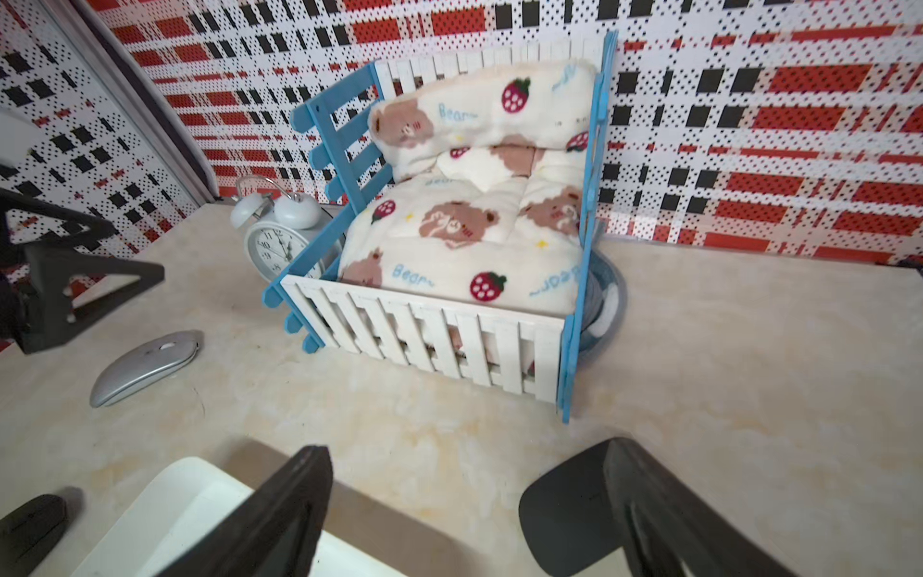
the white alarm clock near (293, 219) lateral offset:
0.19 meters to the left.
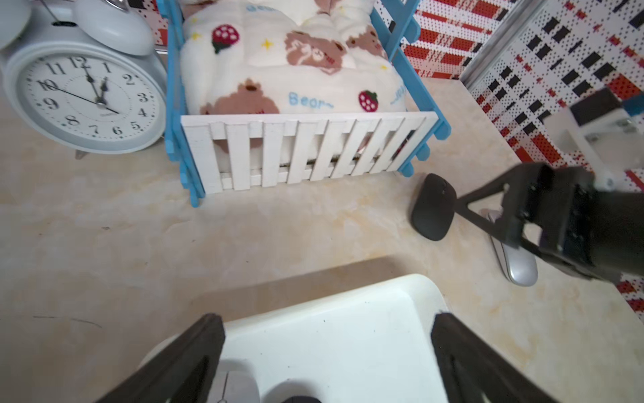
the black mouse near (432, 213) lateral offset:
0.16 meters to the right.
